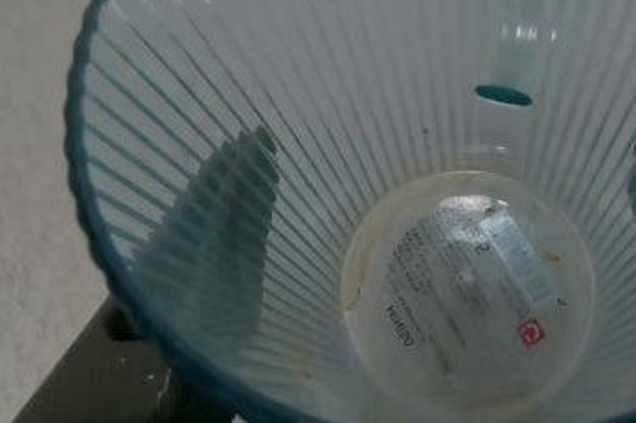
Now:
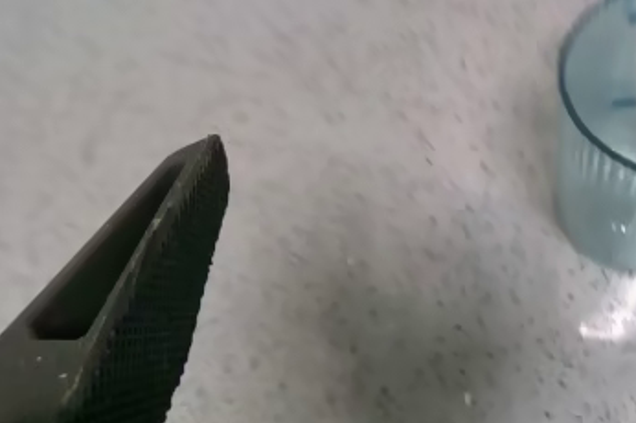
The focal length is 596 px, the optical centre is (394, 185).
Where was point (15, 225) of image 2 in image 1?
[45, 304]
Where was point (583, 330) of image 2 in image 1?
out of view
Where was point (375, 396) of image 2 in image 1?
out of view
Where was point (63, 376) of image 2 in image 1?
on the gripper
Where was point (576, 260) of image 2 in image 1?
out of view
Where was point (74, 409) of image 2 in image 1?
on the gripper
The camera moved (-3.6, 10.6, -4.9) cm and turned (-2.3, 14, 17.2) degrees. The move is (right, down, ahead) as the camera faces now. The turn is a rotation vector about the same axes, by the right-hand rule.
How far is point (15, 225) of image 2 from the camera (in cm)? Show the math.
In image 1: (45, 304)
Lens distortion: small
Corrected for the turn = (45, 304) rotated by (2.3, -14, -17.2) degrees = (-118, 439)
Shift in y = 439 - 225 = 214 px
Pixels from centre = 439 - 185 = 254 px
Depth = (focal length · move down - pixels from centre · move ahead) / shift = (596 · 10.6 - 254 · (-4.9)) / 214 = (6317.6 - (-1244.6)) / 214 = 7562.2 / 214 = 35.3 cm
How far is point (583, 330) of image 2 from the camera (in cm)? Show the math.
In image 1: out of view, so can't triangulate
Estimated depth ≈ 27.0 cm
